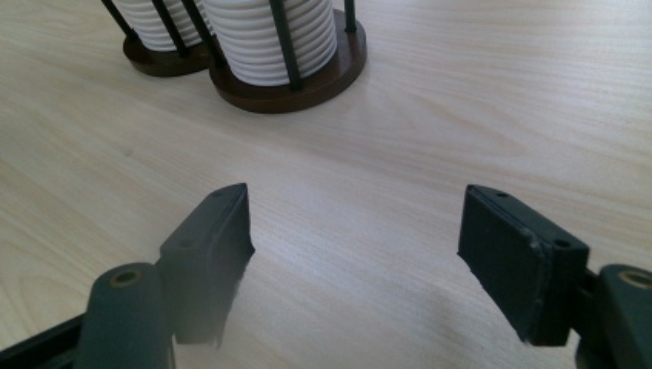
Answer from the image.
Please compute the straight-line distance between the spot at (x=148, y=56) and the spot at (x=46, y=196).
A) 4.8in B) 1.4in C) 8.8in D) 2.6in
A) 4.8in
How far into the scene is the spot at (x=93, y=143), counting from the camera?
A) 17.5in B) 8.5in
B) 8.5in
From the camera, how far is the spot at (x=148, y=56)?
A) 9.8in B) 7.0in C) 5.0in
A) 9.8in
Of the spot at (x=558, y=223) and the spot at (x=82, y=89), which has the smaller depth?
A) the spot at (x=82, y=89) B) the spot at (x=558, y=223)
B) the spot at (x=558, y=223)
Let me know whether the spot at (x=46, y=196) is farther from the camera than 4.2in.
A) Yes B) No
A) Yes
